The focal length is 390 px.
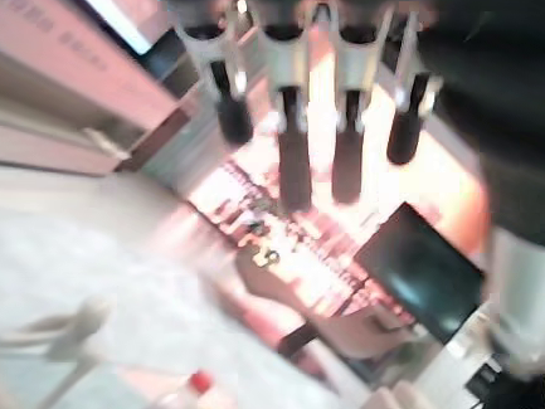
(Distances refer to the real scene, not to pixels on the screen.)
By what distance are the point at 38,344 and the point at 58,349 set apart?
22mm

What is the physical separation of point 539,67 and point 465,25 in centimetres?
1.2

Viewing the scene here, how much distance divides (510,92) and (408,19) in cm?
2.0

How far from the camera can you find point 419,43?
66mm

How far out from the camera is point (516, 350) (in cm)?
27.2

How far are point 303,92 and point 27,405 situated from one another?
56.1 cm

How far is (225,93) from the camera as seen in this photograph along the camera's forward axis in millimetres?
144

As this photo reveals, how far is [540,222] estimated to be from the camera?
0.471ft

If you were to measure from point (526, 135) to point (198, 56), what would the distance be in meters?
0.08

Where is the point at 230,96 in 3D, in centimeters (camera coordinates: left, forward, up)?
(1.5, 14.7, 3.9)

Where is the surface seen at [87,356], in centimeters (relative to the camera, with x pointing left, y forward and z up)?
(23.1, 53.4, -19.3)

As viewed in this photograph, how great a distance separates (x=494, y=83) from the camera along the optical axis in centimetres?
6.1

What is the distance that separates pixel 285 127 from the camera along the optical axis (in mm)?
149

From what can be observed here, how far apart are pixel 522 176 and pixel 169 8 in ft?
0.25

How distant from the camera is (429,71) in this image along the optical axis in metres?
0.07

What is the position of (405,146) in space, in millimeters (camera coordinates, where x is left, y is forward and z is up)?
(-53, 153, 24)

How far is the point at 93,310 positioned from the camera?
521mm

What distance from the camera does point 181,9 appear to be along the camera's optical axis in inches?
2.96
